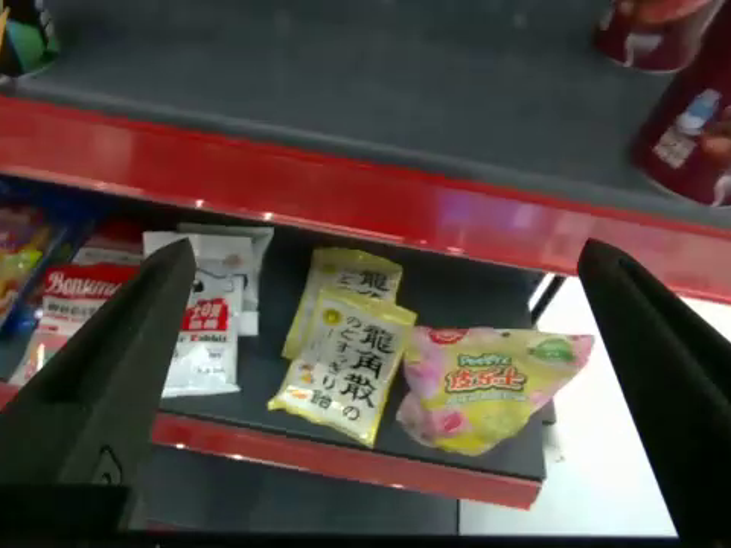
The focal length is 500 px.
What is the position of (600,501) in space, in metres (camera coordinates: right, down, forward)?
(0.548, 0.532, 1.194)

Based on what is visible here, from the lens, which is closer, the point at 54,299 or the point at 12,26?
the point at 12,26

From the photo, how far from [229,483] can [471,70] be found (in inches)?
33.45

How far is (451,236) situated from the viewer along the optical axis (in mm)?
266

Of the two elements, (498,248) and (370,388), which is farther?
(370,388)

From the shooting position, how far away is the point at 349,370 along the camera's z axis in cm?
63.0

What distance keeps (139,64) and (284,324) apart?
1.440 feet

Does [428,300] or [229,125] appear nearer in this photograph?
[229,125]

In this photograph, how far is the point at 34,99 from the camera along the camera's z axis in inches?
9.89

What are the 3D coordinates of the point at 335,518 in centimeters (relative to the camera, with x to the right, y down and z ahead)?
(-5.4, 44.9, 92.0)

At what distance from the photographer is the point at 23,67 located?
0.262 metres

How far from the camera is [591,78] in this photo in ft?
1.127

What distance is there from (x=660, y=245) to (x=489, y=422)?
13.89 inches

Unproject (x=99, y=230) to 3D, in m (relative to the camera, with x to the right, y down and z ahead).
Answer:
(-0.391, -0.063, 0.727)

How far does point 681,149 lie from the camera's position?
0.255 meters

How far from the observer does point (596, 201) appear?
0.852ft

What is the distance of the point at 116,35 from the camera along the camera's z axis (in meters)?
0.307

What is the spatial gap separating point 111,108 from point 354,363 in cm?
44.4

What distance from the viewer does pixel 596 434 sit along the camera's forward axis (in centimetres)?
127.3

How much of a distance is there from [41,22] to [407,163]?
0.209m

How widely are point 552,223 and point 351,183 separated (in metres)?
0.104
